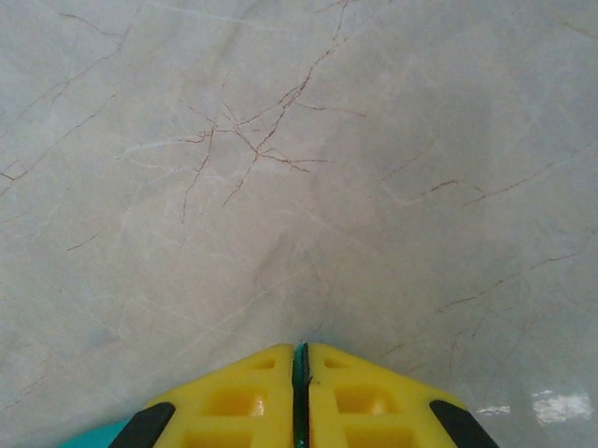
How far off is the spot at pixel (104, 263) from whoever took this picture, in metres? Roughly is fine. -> About 0.11 metres.
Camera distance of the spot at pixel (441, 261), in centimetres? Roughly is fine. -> About 8 centimetres.
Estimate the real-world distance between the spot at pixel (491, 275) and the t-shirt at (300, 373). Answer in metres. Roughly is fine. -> About 0.05 metres.
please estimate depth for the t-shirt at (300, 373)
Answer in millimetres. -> About 78 millimetres.
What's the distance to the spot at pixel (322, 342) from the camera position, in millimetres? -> About 96 millimetres.
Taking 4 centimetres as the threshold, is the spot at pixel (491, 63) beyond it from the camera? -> Yes.
